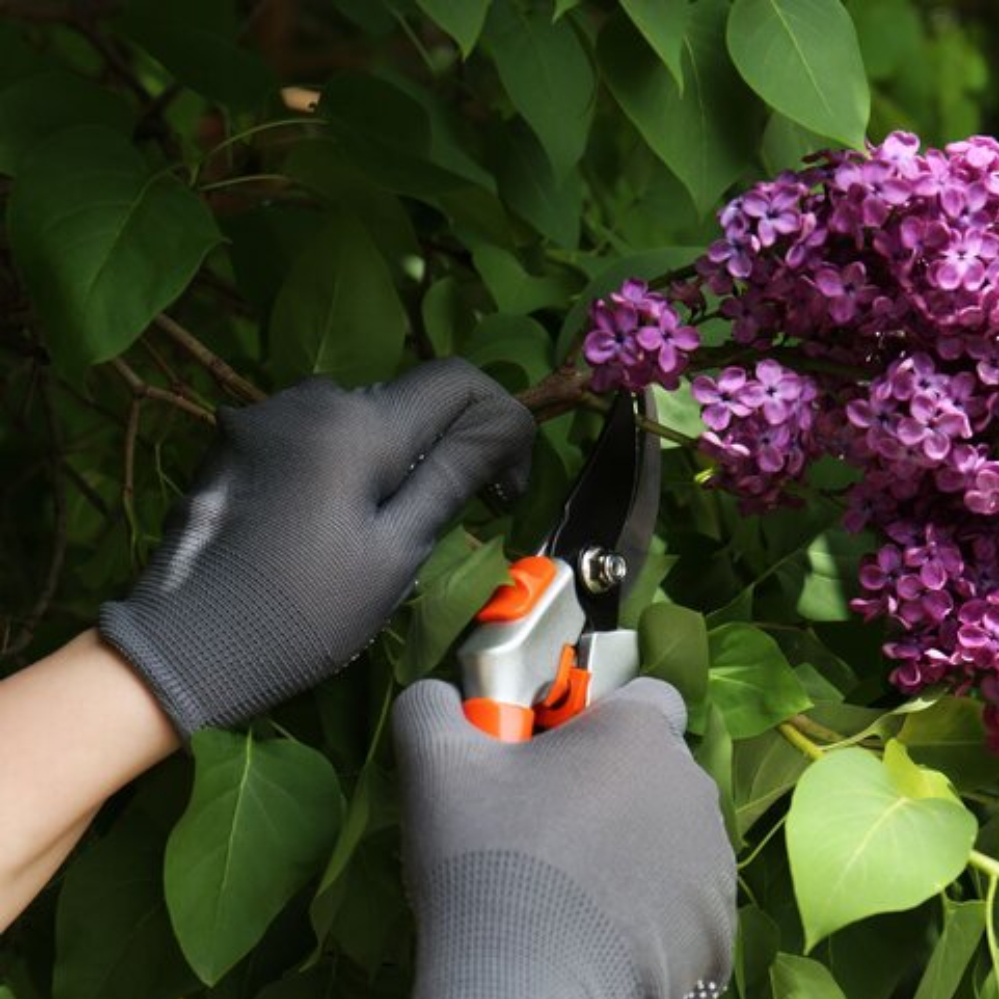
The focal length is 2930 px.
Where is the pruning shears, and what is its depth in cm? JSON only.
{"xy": [570, 595], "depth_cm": 90.3}
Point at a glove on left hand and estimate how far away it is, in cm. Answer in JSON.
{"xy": [308, 534], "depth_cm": 89.5}
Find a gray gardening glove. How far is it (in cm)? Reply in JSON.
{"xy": [561, 887], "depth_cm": 83.3}
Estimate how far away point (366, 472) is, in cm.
91.4
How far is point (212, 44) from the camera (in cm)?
103.9
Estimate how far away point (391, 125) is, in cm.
102.9
